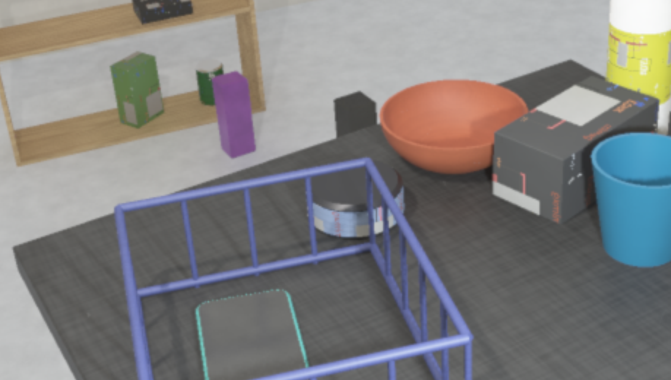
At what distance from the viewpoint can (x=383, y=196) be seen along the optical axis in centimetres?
83.1

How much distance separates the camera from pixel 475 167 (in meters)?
0.987

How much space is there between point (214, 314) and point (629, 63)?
444 millimetres

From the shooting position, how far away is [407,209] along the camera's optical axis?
0.974 meters

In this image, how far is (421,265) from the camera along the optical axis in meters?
0.755

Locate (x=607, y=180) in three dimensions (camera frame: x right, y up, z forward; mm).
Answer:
(209, 7, 848)

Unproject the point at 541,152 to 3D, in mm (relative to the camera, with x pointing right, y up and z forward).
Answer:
(172, 31, 919)

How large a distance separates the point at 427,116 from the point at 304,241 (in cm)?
21.5

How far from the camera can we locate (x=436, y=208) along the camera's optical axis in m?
0.973

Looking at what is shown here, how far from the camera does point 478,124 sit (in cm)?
107.2

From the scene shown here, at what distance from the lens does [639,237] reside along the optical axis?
863mm

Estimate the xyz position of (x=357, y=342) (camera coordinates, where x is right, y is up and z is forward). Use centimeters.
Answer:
(1.6, -11.4, 82.7)

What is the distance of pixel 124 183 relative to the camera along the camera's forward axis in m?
2.673

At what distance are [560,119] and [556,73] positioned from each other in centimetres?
22.9

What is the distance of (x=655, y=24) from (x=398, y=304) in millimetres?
355

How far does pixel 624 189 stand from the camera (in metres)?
0.839
